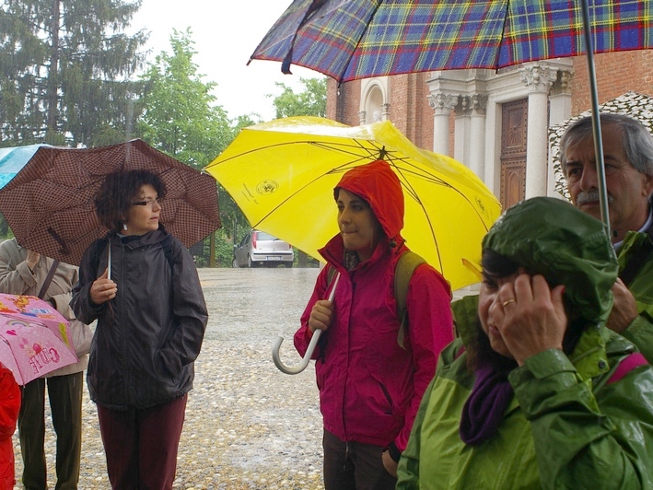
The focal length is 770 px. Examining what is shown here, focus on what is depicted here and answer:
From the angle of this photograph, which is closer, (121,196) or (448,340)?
(448,340)

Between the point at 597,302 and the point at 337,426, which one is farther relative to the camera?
the point at 337,426

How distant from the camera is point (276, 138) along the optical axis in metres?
3.83

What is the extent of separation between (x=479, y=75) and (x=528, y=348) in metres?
16.8

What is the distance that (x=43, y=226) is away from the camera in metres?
4.19

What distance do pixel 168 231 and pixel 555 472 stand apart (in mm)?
3045

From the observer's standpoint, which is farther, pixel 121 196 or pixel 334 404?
pixel 121 196

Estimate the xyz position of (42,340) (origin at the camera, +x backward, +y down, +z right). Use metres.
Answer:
(-4.09, 0.51, -1.50)

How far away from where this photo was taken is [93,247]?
12.7 feet

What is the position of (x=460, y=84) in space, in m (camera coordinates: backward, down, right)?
(-17.88, -3.71, 3.08)

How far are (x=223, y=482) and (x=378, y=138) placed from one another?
345cm

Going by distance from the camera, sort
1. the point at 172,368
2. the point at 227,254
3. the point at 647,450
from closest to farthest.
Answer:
the point at 647,450
the point at 172,368
the point at 227,254

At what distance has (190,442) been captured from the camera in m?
6.53

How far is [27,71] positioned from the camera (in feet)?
131

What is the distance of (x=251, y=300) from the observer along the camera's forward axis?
18.0m

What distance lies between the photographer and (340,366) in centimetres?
320

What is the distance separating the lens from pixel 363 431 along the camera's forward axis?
122 inches

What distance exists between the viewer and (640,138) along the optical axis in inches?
103

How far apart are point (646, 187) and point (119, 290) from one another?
93.1 inches

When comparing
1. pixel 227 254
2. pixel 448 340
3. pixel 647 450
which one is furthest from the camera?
pixel 227 254

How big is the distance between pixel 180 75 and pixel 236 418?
114 ft

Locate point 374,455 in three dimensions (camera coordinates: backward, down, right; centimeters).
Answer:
(-310, 84, 19)

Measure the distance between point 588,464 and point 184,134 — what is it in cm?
3850
